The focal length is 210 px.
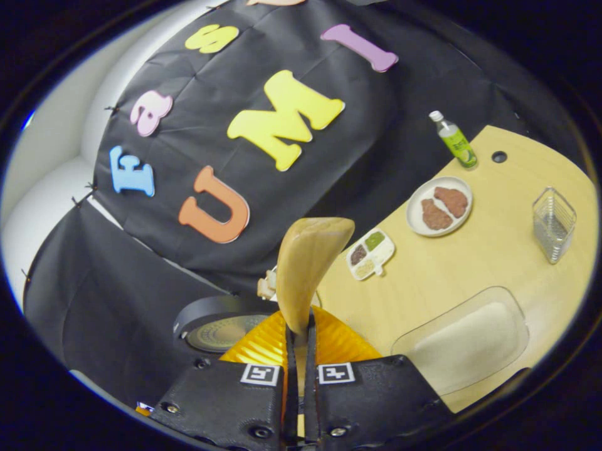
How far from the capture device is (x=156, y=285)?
753mm

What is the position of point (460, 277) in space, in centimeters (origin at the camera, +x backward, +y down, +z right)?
(-32.1, 12.5, 34.7)

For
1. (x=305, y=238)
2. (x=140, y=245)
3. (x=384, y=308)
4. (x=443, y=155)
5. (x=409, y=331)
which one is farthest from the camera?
(x=140, y=245)

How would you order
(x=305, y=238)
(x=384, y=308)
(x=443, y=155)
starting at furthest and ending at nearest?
(x=443, y=155) → (x=384, y=308) → (x=305, y=238)

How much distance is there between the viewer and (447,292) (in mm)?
328

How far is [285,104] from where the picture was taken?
0.595m

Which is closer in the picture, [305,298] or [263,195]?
[305,298]

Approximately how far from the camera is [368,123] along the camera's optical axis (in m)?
0.599

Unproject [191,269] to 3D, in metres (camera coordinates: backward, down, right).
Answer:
(-0.798, 0.225, -0.496)

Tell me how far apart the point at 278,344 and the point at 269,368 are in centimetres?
2.9

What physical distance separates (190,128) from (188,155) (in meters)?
0.131

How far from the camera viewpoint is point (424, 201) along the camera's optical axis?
0.532 m

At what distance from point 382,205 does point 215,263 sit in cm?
76.0

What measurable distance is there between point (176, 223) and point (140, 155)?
402mm

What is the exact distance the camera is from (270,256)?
0.840 m

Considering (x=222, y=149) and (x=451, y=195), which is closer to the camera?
(x=451, y=195)

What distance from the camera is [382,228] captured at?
2.156ft

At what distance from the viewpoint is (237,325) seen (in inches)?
11.40

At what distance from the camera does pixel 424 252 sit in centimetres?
45.2

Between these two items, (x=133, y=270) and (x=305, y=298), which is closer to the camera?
(x=305, y=298)

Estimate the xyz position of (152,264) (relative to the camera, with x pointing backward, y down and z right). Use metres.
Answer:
(-0.734, 0.203, -0.693)

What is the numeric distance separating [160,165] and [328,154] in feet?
2.245

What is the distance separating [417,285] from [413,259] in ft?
0.299
